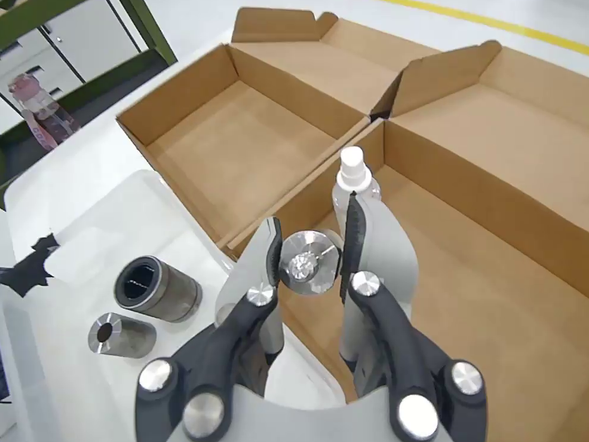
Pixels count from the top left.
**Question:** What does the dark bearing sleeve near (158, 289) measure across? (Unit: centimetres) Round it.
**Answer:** 5 centimetres.

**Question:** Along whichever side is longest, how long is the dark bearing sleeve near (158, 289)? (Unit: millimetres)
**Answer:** 82 millimetres.

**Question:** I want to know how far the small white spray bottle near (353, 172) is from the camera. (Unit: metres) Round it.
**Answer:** 0.20 metres.

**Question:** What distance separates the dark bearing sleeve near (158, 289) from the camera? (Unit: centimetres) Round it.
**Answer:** 26 centimetres.

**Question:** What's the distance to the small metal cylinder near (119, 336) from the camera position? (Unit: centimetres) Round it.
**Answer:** 26 centimetres.

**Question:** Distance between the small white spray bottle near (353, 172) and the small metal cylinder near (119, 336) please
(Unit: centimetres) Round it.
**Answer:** 26 centimetres.

